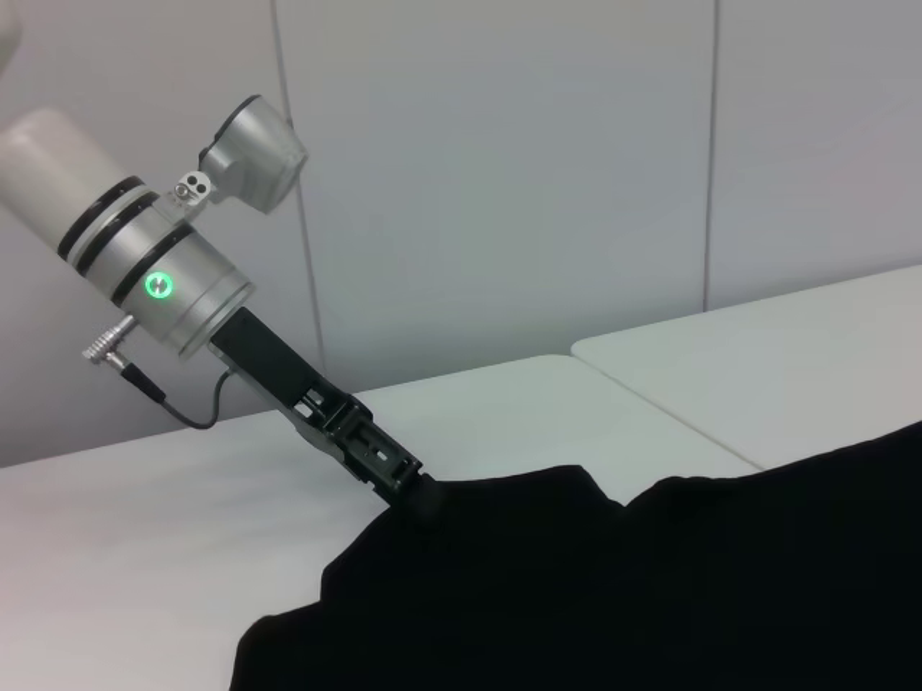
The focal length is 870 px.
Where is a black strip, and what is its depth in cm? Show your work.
Location: (130, 183)
Edge pixels: (57, 253), (133, 178)
Size in the image = sqrt((133 - 57)^2 + (253 - 178)^2) = 107 px
Real size ≈ 5.1 cm
Distance = focal length * real size / size in the image = 870 * 5.1 / 107 = 41.5 cm
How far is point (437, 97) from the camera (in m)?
0.76
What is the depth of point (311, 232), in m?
0.77
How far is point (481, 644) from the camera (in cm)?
42.7
